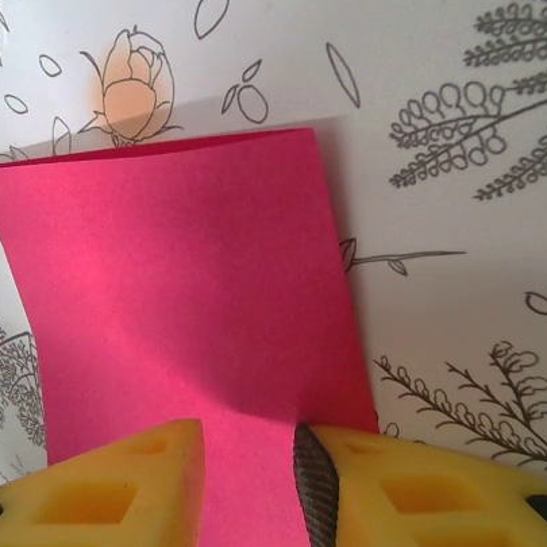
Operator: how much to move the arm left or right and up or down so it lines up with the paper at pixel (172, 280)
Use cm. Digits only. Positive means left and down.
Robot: (1.6, -2.5)
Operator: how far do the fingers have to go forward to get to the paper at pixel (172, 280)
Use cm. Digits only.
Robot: 1.3
